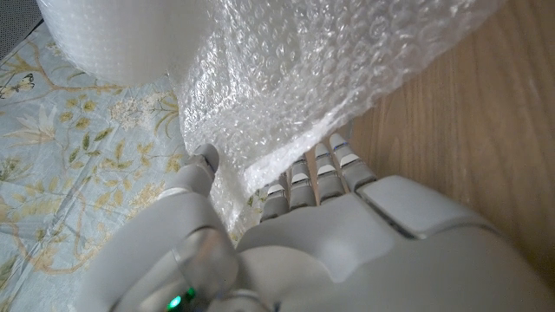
- Estimate the camera's range to pixel x=455, y=84.
- 14.3 centimeters
- Roughly how far is pixel x=455, y=84 from pixel x=47, y=192 in the actual scene?
- 69.3 centimeters
- Which is nearer to us in this shot, pixel x=56, y=252 or pixel x=460, y=80?
- pixel x=460, y=80
- For this photo, is pixel x=146, y=103 or pixel x=64, y=262 closer to the camera?
- pixel x=64, y=262
- I want to know how far pixel x=64, y=177 is from the camera.
- 43.6 centimeters
- For the log: distance between pixel x=146, y=103 and pixel x=64, y=262?
- 36.2 centimeters
- Is the camera more than 20 centimeters away from pixel x=47, y=192? True or false?
- true
